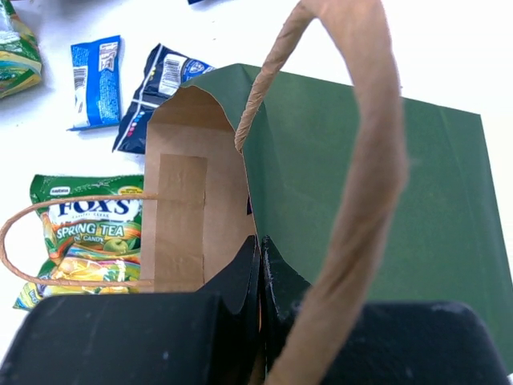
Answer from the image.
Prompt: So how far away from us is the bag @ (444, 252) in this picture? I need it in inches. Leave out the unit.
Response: 10.3

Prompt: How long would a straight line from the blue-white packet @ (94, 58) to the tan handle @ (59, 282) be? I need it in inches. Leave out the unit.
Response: 10.9

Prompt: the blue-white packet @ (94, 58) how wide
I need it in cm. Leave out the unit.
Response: 5.5

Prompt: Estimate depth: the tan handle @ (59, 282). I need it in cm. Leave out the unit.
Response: 30.4

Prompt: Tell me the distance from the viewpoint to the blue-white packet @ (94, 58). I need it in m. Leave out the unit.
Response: 0.397

